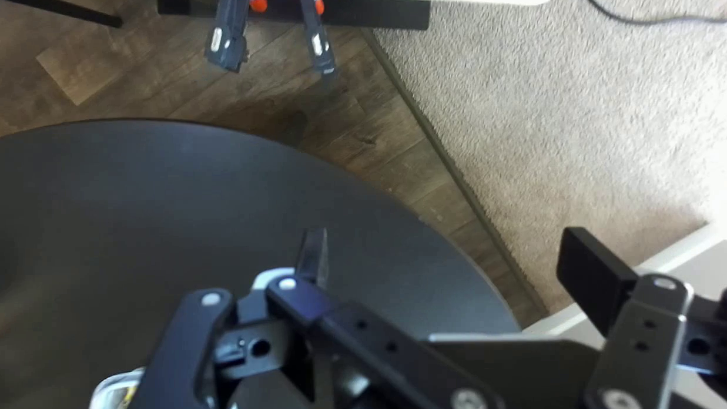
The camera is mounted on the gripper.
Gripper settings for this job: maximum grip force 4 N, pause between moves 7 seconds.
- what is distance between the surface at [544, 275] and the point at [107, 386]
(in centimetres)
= 118.5
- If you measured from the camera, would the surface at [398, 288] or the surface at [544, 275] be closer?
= surface at [398, 288]
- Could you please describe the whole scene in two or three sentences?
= A dark, rounded tabletop fills much of the lower left, with black gripper parts in front of it and a partly visible clear or silvery item at the bottom edge. Beyond the table, a brown wood-look floor meets a light beige carpet. At the top, there are two more dark finger-like parts with bits of orange, and a cable lies on the carpet.
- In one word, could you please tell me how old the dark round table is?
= Unknown
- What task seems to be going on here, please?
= The task isn't clear, but a gripper is positioned over a dark table, perhaps to handle something on it.
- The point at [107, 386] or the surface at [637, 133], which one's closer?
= point at [107, 386]
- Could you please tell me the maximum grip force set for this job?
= The maximum grip force is set to 4 N.
